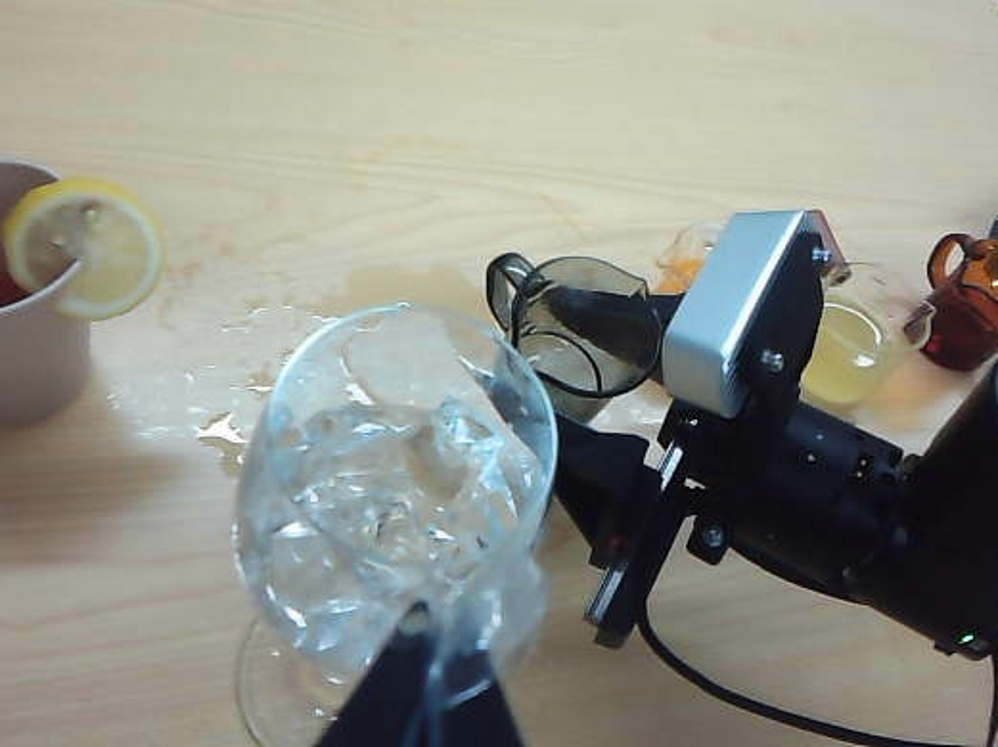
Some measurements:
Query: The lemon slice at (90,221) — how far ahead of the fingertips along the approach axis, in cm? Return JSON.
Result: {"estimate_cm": 22.0}
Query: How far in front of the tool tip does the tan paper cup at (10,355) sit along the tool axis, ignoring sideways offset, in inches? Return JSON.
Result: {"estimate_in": 7.9}
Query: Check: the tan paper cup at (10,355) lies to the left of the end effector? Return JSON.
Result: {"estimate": true}
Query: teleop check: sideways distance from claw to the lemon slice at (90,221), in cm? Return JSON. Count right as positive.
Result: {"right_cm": -14.8}
